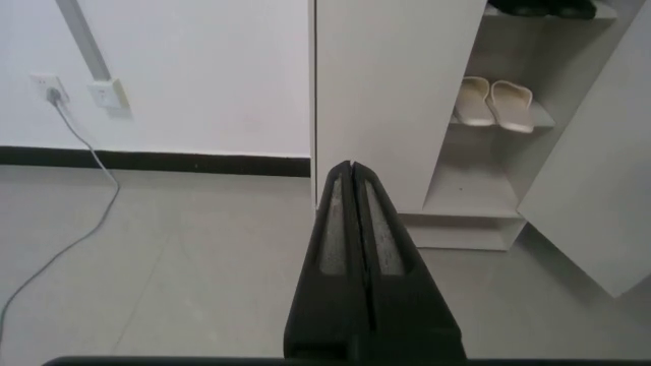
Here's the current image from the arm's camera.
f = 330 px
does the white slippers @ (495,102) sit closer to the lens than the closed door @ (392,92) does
No.
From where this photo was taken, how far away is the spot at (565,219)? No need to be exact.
73 cm.
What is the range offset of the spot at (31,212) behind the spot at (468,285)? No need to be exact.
14 cm.
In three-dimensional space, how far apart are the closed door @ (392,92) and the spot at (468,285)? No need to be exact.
57 cm.
